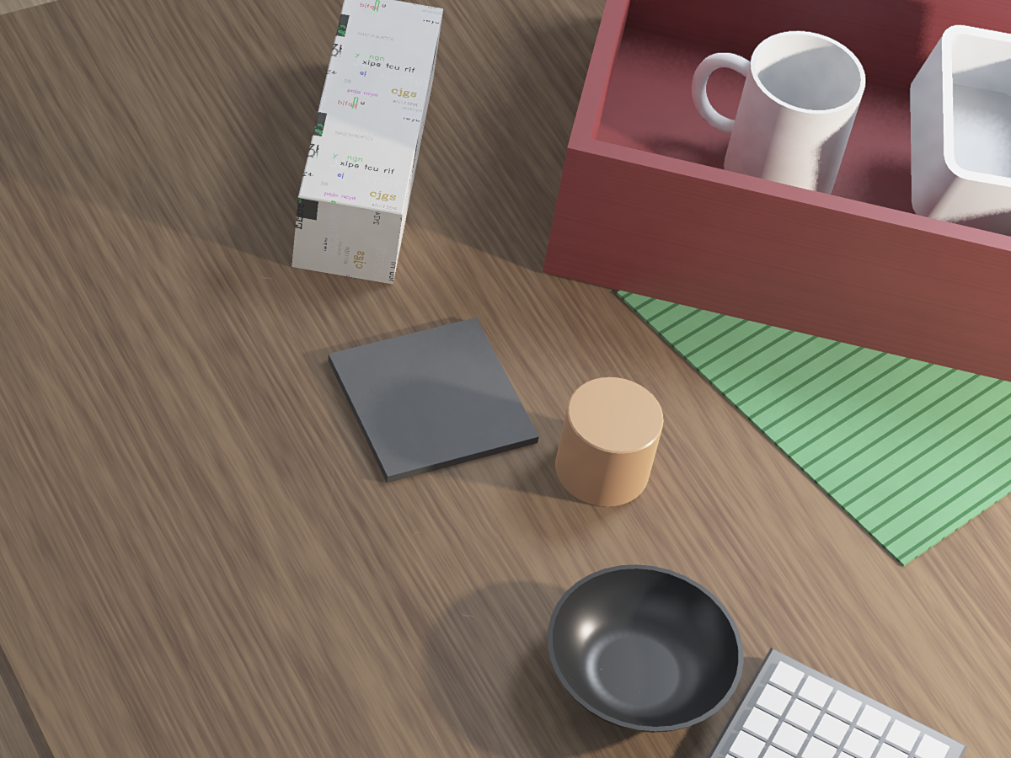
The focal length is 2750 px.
What's the distance from my viewpoint to the mug located at (780, 126)?
Answer: ~183 cm
What depth does the camera see the bowl located at (645, 648) at?
Answer: ~165 cm
camera to the box located at (366, 140) distance pls
Answer: ~180 cm
Is the cylinder located at (608, 441) less than 300 cm from the camera? True or false?
Answer: true
